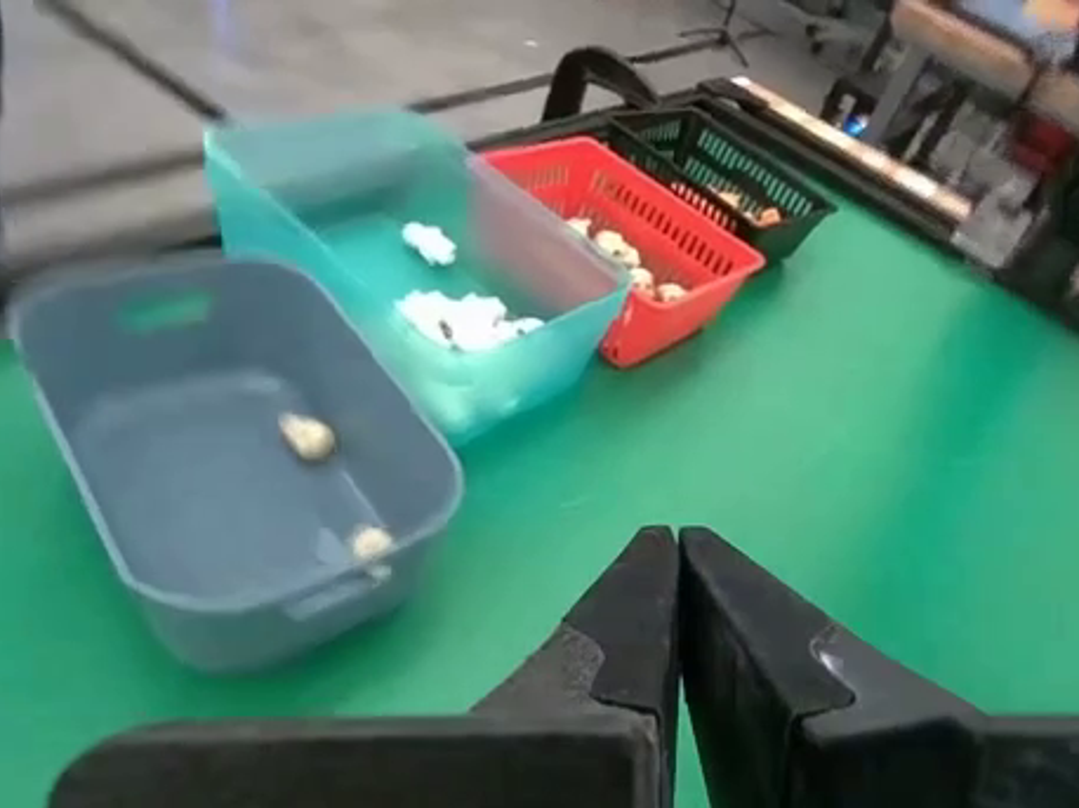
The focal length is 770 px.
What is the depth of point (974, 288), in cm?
68.1
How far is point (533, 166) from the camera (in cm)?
46.7
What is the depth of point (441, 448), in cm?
26.7
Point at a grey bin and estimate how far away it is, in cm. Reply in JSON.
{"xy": [182, 349], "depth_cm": 30.5}
